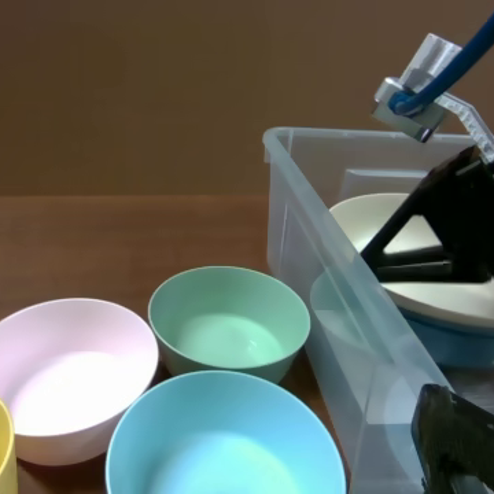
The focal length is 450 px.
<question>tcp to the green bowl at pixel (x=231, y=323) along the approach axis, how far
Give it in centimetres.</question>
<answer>24.4 cm.</answer>
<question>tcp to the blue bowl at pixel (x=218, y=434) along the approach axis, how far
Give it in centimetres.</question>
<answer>12.7 cm.</answer>
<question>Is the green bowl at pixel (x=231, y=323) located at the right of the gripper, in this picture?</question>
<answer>Yes.</answer>
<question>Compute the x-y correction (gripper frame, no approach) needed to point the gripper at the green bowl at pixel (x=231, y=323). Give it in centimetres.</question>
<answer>Right: 2.4 cm, down: 15.3 cm.</answer>
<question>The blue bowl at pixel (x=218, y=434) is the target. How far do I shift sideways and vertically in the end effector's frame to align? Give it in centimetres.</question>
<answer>Right: 1.0 cm, down: 15.4 cm.</answer>
